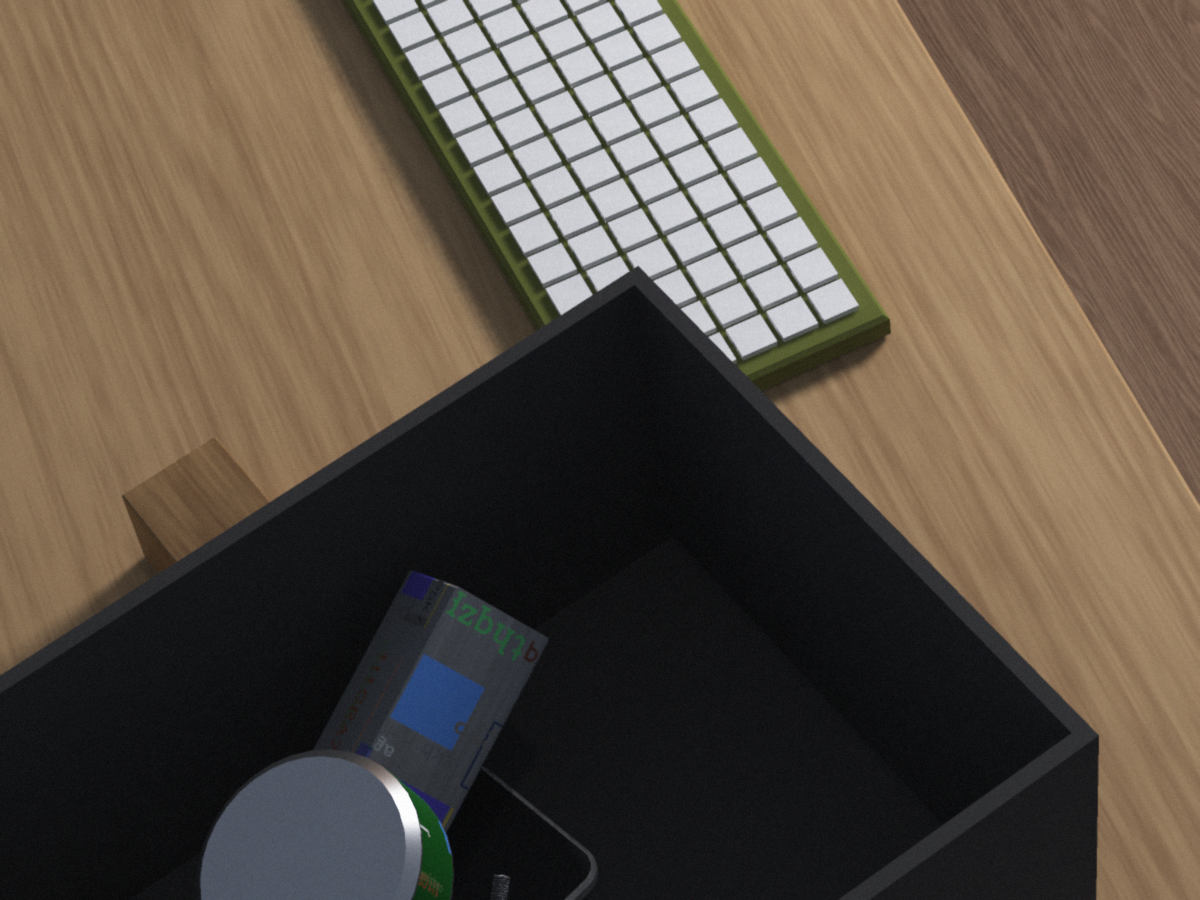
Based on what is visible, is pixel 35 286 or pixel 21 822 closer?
pixel 21 822

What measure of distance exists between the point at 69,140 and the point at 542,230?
0.764 ft

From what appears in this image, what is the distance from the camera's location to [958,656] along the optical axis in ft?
4.141

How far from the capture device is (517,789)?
141.2cm

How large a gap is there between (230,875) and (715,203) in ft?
1.437

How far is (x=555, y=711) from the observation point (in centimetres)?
143.0

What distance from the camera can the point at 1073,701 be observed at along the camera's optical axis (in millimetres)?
1412

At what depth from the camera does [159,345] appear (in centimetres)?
156.0

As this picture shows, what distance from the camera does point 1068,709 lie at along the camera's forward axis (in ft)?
3.984

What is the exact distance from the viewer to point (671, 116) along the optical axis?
5.196 feet

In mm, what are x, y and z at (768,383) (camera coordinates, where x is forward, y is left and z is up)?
(1509, -70, 28)

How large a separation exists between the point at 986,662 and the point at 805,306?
30.7 cm

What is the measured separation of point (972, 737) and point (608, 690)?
18.8 cm

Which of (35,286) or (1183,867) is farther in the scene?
(35,286)

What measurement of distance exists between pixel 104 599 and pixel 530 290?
0.222 metres

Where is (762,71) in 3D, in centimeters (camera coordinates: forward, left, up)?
(161.3, -7.2, 16.8)

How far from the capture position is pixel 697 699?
1.427 metres

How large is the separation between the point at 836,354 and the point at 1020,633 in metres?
0.155

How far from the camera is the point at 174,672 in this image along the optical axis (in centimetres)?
131.9

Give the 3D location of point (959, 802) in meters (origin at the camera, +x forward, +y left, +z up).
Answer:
(1.352, -0.134, -0.131)
